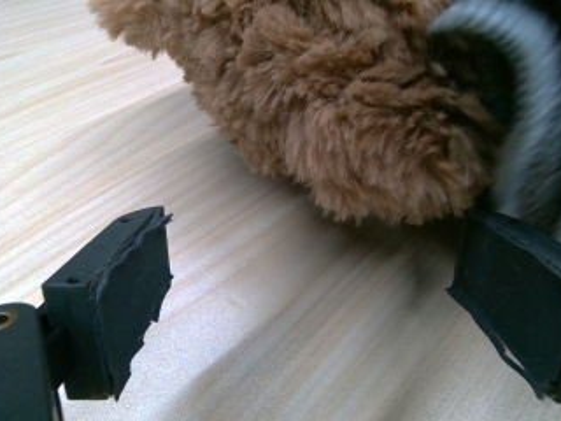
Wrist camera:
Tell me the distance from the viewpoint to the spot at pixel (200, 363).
approx. 4.8 inches
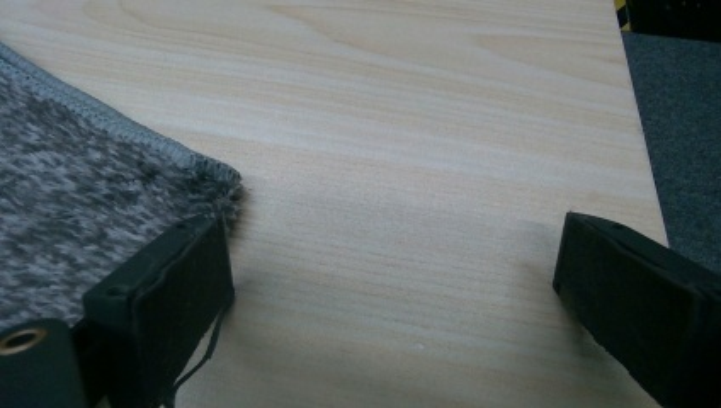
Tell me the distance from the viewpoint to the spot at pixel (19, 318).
approx. 3.1 inches
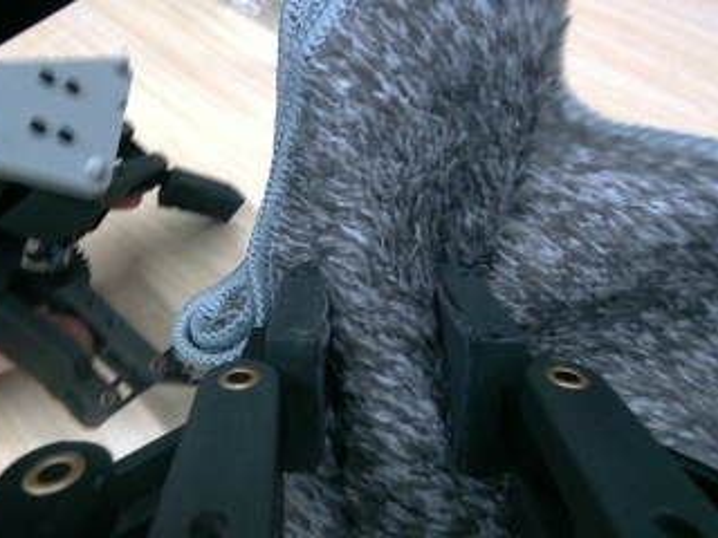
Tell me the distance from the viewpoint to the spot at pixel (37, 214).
approx. 5.9 inches
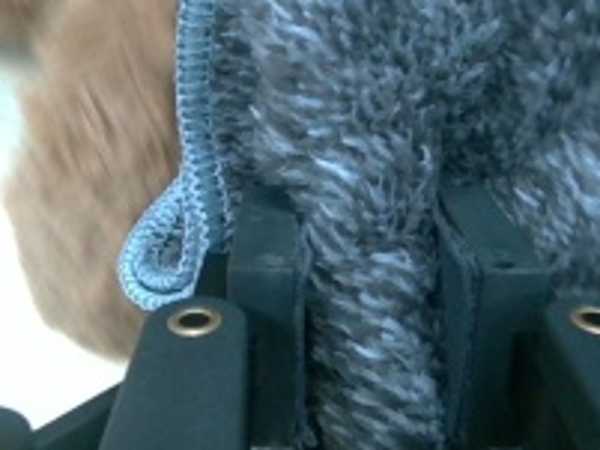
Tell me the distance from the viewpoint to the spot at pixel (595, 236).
approx. 3.8 inches
